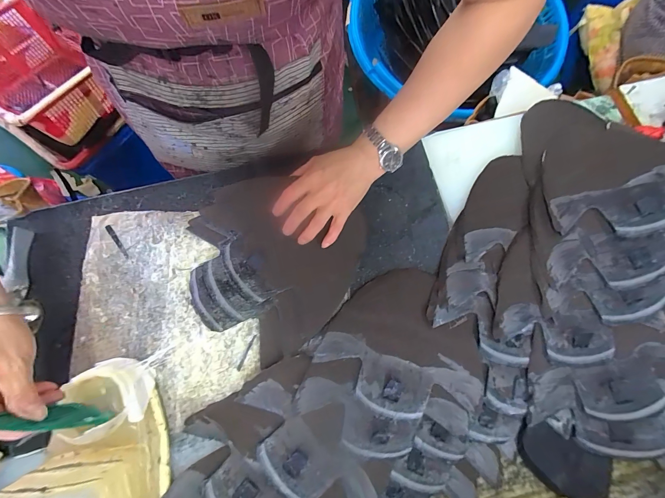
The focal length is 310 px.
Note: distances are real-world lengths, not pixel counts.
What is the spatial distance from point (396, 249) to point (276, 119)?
0.243m

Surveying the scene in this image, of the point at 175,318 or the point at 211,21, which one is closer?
the point at 211,21

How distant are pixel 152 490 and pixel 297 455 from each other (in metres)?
0.154

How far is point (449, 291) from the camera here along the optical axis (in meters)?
0.397

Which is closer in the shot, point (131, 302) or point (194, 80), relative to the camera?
point (194, 80)

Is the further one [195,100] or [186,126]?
[186,126]

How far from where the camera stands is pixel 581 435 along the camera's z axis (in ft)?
1.286

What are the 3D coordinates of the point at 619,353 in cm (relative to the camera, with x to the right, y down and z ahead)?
(36.7, 13.3, 39.0)

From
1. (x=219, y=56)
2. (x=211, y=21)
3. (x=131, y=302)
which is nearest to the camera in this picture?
(x=211, y=21)

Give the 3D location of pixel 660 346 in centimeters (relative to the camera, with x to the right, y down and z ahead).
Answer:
(41.2, 12.3, 38.4)

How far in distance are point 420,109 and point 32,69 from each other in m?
1.129

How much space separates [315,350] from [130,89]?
1.246ft

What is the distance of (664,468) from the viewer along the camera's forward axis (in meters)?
0.385

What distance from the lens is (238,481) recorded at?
1.141 feet

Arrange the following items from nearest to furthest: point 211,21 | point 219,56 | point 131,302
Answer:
point 211,21
point 219,56
point 131,302

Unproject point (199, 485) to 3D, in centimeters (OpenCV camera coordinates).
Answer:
(-15.2, 27.1, 35.0)

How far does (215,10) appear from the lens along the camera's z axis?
8.58 inches

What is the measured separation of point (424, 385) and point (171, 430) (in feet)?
1.001

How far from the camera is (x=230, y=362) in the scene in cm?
37.4

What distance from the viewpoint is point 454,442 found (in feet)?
1.271

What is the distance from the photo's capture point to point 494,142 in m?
0.487

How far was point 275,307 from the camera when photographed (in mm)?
386

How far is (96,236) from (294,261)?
0.270 meters
